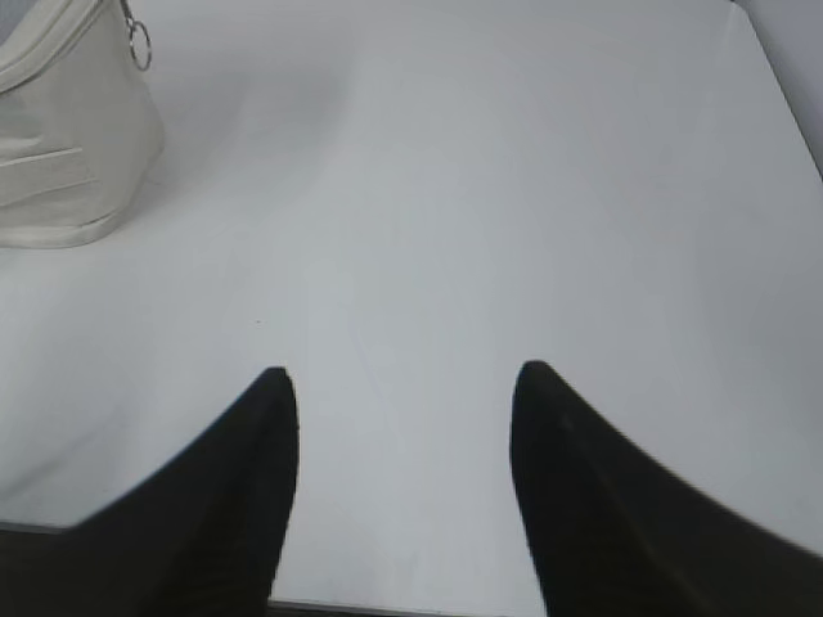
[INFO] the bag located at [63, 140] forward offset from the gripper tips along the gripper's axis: 27.0 centimetres.
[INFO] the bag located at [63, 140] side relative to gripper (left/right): Left.
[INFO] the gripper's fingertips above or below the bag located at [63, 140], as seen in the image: Below.
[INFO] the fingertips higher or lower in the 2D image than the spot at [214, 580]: Higher.
